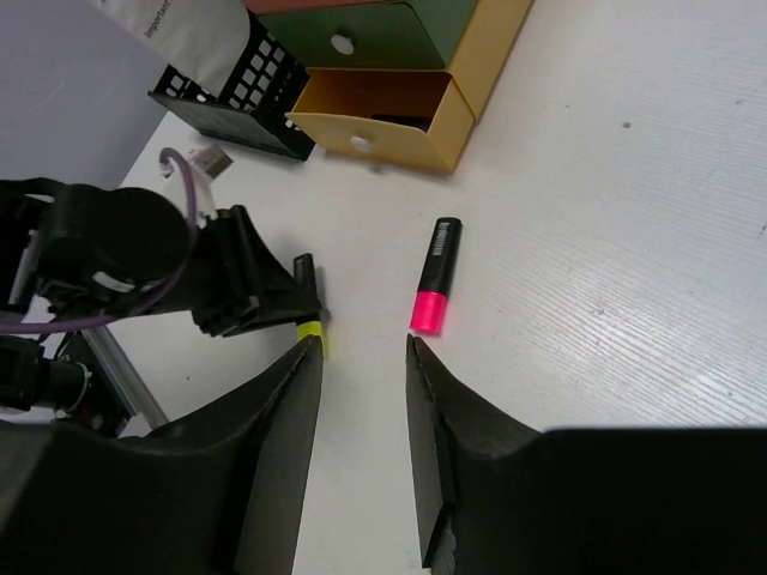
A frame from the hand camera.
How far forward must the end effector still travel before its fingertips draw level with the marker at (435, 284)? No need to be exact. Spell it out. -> Eighteen centimetres
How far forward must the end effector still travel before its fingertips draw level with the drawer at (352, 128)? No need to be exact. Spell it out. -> Thirty-three centimetres
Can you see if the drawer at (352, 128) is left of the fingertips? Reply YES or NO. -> YES
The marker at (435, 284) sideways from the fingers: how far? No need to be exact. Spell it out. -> Right: five centimetres
